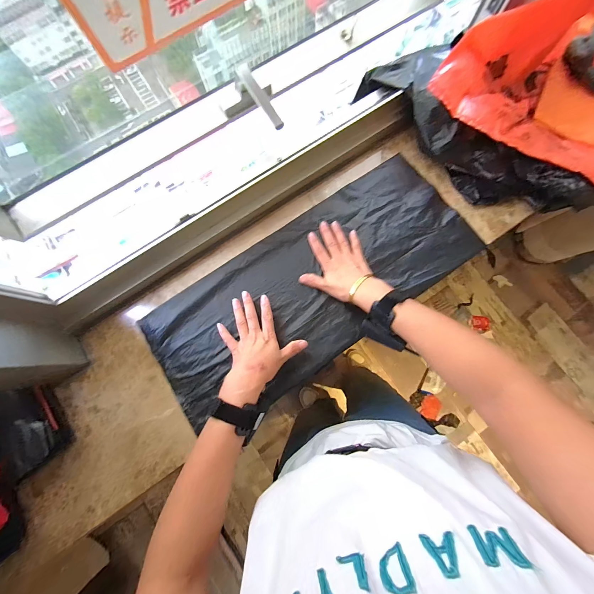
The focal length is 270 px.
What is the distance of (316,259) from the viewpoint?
1.552 ft

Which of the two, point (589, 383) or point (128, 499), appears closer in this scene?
point (128, 499)

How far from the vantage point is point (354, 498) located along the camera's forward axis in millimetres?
233

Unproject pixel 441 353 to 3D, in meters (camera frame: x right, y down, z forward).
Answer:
(0.166, 0.065, 0.312)

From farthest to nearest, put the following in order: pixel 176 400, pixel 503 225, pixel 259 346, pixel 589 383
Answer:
pixel 589 383 → pixel 503 225 → pixel 176 400 → pixel 259 346

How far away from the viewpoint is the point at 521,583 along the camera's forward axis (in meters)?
0.145

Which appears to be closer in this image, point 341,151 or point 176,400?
point 176,400

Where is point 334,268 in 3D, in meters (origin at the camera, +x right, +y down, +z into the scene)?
(0.061, -0.046, 0.443)

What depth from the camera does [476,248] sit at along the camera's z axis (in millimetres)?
475

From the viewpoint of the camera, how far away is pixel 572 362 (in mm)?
1255

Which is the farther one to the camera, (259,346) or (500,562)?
(259,346)

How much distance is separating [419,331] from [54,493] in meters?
0.575

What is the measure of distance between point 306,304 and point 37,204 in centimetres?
46.6

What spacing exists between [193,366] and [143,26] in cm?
45.4

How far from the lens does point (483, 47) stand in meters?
0.464

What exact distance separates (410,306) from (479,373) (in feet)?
0.346

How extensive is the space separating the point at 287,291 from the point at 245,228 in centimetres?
14.9

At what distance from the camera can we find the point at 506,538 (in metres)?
0.166

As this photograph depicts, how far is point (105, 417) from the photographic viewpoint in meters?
0.425

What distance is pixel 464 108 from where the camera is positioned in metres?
0.436

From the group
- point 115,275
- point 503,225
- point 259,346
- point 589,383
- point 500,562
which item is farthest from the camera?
point 589,383

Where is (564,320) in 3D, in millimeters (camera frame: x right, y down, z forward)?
(1323, 117, 1340)

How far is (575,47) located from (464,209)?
0.411 m
